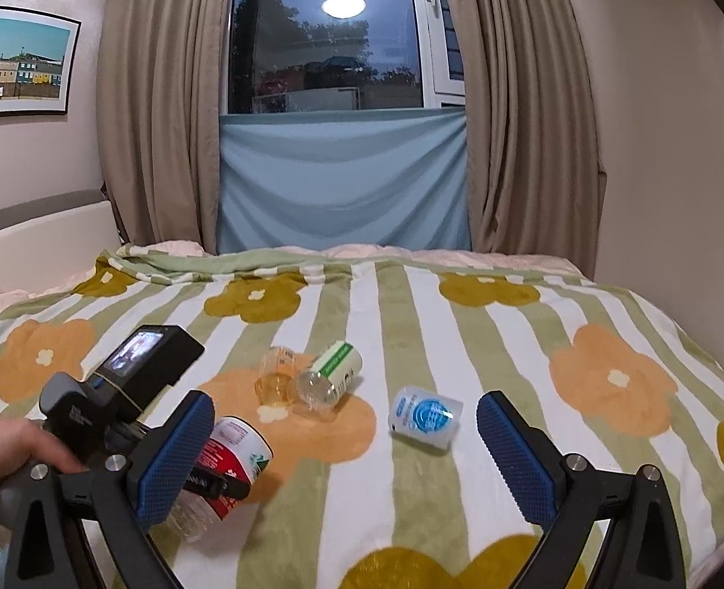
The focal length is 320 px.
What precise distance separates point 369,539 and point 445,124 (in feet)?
4.55

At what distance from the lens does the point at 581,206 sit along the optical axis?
1112 millimetres

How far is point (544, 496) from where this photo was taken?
0.06m

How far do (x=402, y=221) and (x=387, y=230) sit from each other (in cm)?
7.4

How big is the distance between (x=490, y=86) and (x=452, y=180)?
1.476ft

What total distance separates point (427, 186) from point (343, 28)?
0.90 metres

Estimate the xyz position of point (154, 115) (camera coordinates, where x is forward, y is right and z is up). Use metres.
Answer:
(0.985, -0.882, 0.788)

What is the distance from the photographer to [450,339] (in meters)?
0.53

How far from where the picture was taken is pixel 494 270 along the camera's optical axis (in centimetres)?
78.2

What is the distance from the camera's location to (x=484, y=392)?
40.2cm

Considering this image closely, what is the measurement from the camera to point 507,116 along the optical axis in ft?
3.37

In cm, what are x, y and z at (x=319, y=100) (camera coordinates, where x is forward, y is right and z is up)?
(125.2, -18.4, 89.8)

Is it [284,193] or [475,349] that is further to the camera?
[284,193]

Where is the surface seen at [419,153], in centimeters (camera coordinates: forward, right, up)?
(121.9, 24.6, 59.0)

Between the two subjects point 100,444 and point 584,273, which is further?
point 584,273

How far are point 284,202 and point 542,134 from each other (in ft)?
3.77

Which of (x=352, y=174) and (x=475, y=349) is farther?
(x=352, y=174)

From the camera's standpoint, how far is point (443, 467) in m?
0.30

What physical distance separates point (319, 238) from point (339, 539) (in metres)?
1.21

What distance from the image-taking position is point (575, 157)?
1.03 metres

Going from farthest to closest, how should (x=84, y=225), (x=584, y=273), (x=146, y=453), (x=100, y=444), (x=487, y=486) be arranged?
(x=584, y=273), (x=84, y=225), (x=487, y=486), (x=100, y=444), (x=146, y=453)

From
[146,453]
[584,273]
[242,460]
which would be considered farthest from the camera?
[584,273]

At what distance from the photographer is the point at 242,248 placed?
4.361 feet
